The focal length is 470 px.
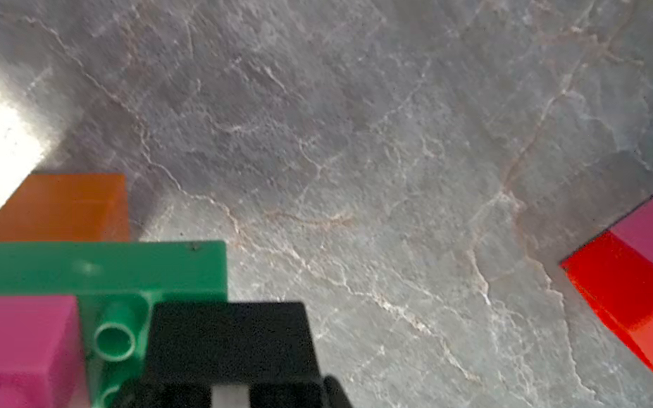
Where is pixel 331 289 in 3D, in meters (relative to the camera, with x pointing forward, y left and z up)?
(0.177, 0.000, -0.027)

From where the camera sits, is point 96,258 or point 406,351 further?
point 406,351

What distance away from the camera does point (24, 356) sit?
8.0cm

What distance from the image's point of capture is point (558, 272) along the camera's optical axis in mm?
193

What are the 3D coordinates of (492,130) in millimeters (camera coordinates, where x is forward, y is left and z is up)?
(162, -50, 23)

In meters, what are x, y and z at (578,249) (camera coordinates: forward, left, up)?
(0.190, -0.083, -0.013)

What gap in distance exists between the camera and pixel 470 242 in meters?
0.180

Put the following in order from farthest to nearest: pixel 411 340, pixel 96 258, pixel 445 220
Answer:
pixel 411 340
pixel 445 220
pixel 96 258

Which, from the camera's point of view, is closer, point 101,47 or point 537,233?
point 101,47

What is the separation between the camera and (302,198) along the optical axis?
0.159 metres

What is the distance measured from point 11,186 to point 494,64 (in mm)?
154

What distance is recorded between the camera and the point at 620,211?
0.186m

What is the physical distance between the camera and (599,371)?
218 millimetres

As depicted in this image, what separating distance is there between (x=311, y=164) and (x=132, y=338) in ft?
0.253

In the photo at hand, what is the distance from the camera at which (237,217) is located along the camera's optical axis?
15.7 cm

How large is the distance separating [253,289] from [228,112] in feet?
0.204

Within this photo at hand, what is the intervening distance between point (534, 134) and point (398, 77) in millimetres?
48

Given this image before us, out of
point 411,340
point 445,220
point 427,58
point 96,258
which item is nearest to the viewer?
point 96,258

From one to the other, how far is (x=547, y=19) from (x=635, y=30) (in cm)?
2.7

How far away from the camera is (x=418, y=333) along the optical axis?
0.193 m

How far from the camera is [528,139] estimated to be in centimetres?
16.6
